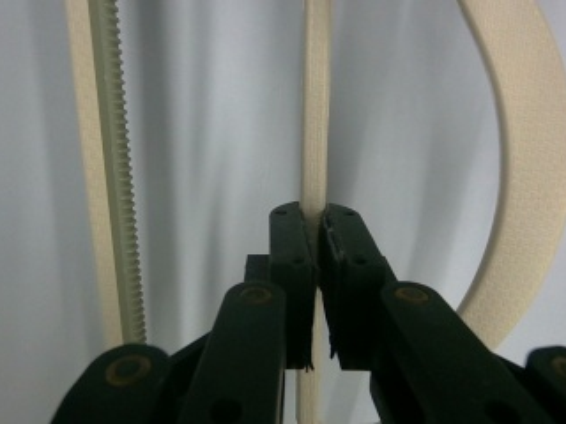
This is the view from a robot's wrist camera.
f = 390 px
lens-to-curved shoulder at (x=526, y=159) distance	8.0 cm
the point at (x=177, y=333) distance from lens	14.6 cm
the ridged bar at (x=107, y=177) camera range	9.4 cm
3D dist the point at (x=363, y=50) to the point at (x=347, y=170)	4.6 cm
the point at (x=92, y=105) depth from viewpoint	9.1 cm
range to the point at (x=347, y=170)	15.4 cm
